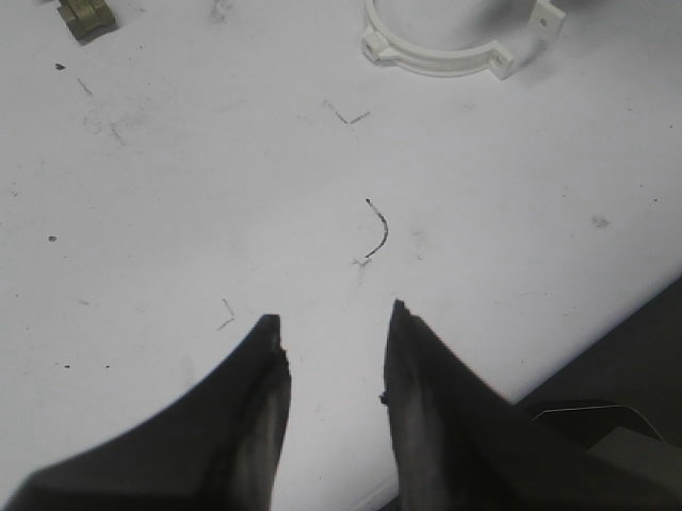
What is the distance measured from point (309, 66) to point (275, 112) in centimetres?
4.8

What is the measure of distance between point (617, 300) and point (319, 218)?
0.187 metres

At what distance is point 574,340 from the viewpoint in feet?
0.997

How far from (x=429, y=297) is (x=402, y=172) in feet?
0.291

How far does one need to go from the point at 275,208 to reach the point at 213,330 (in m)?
0.088

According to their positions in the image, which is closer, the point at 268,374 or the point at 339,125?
the point at 268,374

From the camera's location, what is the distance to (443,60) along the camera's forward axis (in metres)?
0.372

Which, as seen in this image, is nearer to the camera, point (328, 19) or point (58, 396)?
point (58, 396)

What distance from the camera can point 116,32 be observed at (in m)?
0.412

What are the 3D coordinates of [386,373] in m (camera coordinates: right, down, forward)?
(0.011, 0.035, 0.131)

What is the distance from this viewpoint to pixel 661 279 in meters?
0.318

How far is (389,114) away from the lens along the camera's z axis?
37.4cm

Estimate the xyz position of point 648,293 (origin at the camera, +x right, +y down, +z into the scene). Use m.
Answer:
(0.183, 0.037, 0.314)

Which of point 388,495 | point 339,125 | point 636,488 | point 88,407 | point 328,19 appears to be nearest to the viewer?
point 636,488

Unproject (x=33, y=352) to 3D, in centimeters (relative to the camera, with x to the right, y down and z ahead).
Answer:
(-18.1, 7.1, 30.9)

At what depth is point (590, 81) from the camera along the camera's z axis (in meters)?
0.380

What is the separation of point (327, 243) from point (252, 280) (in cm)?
5.3

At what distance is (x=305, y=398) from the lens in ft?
0.967

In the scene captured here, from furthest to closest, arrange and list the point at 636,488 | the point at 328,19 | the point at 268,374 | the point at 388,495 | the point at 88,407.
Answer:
the point at 328,19, the point at 88,407, the point at 388,495, the point at 268,374, the point at 636,488

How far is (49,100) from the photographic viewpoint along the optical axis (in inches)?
15.21

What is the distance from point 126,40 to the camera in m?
0.408

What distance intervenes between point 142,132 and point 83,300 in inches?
4.90
